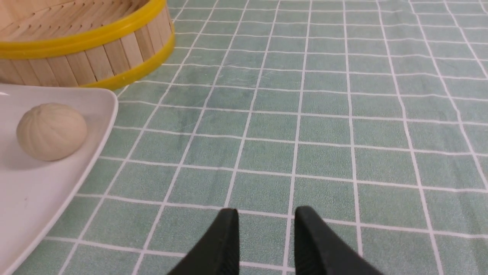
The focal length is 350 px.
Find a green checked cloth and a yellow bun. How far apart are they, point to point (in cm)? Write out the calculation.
Green checked cloth: pixel (310, 105), depth ≈ 34.5 cm
Yellow bun: pixel (51, 127), depth ≈ 27.7 cm
Gap across the image ≈ 22.0 cm
Depth gap = 34.5 - 27.7 = 6.8 cm
Distance = √(gap across the image² + depth gap²) = √(22.0² + 6.8²) = 23.0 cm
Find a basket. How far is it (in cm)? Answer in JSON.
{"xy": [78, 43], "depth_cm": 33.7}
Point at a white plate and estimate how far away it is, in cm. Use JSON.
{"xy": [39, 184], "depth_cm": 28.0}
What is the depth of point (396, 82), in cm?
36.6
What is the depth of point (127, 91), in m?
0.377
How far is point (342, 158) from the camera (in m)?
0.292
